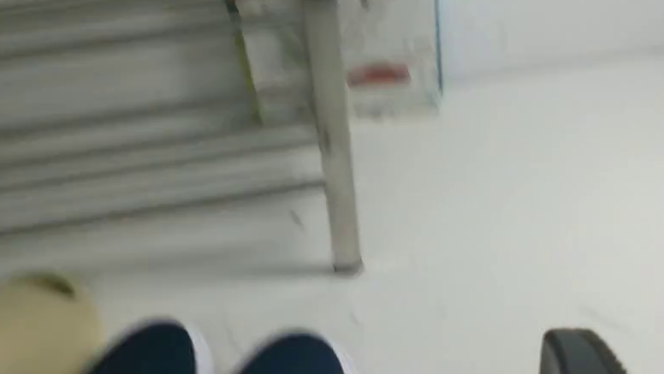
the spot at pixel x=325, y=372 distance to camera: 379 millimeters
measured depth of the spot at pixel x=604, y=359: 105 millimeters
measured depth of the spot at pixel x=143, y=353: 397 millimeters
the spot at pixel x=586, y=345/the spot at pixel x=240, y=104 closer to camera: the spot at pixel x=586, y=345
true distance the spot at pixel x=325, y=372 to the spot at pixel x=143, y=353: 96 millimeters
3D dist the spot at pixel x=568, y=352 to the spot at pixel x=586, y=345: 4 millimeters
